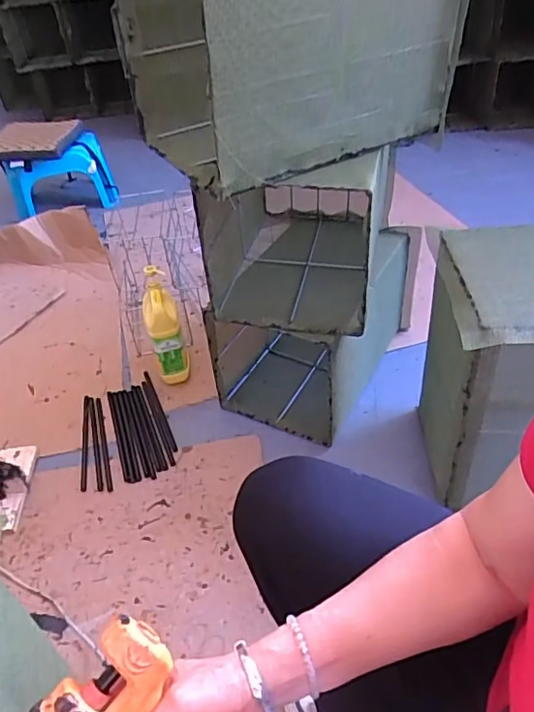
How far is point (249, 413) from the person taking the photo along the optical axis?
1176 millimetres

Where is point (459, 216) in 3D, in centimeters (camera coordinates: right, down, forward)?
(66.3, -48.0, 189.4)

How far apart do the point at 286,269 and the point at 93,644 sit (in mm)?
741

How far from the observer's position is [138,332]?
133.8 cm

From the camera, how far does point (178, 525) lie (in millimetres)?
990

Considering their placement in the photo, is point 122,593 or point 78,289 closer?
point 122,593

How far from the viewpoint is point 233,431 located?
1146 mm

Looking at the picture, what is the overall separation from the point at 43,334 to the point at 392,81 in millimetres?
1032

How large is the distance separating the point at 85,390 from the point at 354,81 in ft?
2.85

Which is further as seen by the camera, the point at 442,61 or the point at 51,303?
the point at 51,303

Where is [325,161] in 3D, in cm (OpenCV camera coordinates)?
(8.6, -28.8, 81.6)

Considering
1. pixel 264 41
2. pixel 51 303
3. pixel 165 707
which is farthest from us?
pixel 51 303

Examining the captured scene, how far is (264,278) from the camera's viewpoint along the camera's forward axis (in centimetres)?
111.0

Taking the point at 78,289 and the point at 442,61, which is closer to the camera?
the point at 442,61

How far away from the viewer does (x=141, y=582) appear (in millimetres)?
910

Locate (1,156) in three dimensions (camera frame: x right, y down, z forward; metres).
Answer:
(-0.845, -0.635, 1.757)

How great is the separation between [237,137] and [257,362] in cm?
63.4

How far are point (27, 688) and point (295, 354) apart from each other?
879 millimetres

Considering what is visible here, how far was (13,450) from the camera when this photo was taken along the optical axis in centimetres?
112.5

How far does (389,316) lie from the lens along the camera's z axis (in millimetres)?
1218

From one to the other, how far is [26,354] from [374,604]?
1181mm

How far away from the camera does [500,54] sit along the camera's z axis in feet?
7.08

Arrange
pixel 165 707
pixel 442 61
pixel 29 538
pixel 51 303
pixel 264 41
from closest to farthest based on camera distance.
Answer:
pixel 165 707 → pixel 264 41 → pixel 442 61 → pixel 29 538 → pixel 51 303
